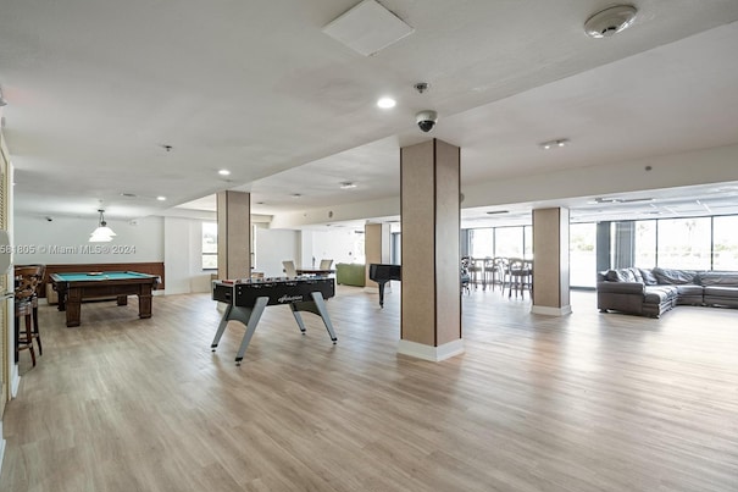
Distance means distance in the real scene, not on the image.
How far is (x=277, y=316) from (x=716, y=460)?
20.0 feet

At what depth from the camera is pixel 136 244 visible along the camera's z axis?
11.0m

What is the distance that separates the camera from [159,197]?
7071 mm

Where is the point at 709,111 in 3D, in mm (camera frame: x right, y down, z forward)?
(3178, -1253, 3420)

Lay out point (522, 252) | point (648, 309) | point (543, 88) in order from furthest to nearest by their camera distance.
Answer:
1. point (522, 252)
2. point (648, 309)
3. point (543, 88)

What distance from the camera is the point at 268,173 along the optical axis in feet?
17.2

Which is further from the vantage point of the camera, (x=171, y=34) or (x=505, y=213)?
(x=505, y=213)

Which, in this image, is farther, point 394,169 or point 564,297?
point 564,297

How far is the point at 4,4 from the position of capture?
162 cm

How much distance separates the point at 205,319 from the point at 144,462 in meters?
4.92

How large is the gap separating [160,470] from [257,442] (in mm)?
563

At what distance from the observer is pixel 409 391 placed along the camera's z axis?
3271 millimetres

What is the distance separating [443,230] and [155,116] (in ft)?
10.1

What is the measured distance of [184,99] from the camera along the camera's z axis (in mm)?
2722

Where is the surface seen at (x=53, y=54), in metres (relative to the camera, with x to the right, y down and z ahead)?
(-1.77, -1.07, 2.06)

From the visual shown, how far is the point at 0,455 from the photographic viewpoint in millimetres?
2177

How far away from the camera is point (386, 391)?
10.8 feet

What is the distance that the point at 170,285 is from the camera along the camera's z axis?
1116 cm

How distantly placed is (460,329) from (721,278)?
7.98 meters

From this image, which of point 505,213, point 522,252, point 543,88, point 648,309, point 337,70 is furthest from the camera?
point 522,252

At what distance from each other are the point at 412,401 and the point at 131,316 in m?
6.39

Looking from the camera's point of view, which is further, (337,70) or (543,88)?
(543,88)

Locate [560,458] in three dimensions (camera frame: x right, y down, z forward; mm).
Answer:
(1156, 1283, 2188)
